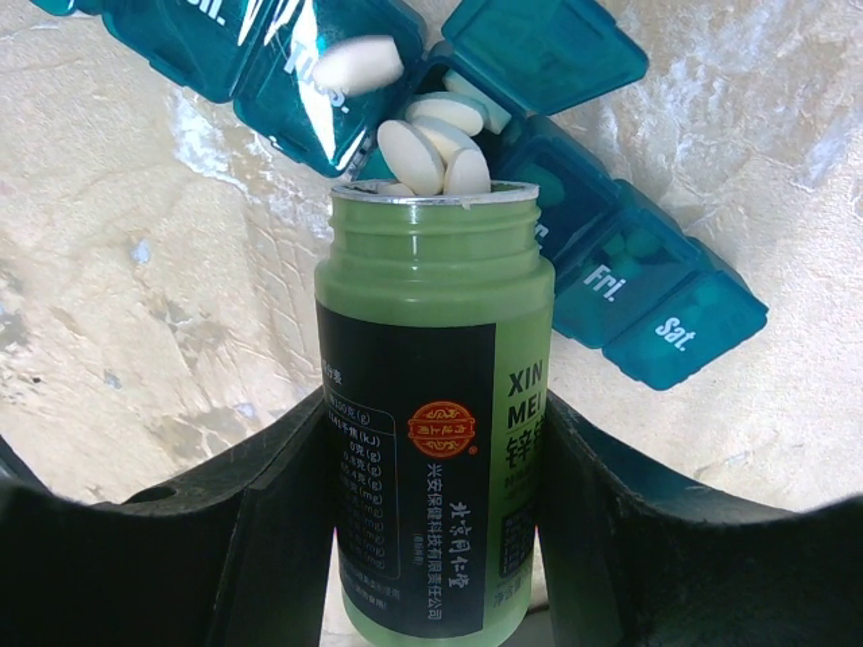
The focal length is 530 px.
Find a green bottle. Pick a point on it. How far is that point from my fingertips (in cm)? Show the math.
Where the fingertips would meet: at (437, 395), depth ≈ 14.9 cm
Green bottle: at (436, 286), depth ≈ 9.0 cm
Ahead = object depth - fingertip depth = 9.0 - 14.9 = -5.9 cm
Right of the fingertips ≈ 0.0 cm
Down from the fingertips ≈ -2.6 cm
Distance = sqrt(ahead^2 + right^2 + down^2) = sqrt((-5.9)^2 + 0.0^2 + (-2.6)^2) = 6.4 cm
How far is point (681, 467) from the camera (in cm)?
22.2
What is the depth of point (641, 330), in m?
0.150
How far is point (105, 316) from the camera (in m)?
0.190
